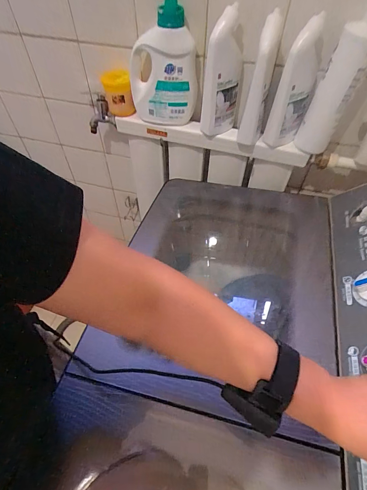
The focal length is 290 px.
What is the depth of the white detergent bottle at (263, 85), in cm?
58.6
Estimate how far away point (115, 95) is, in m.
0.685
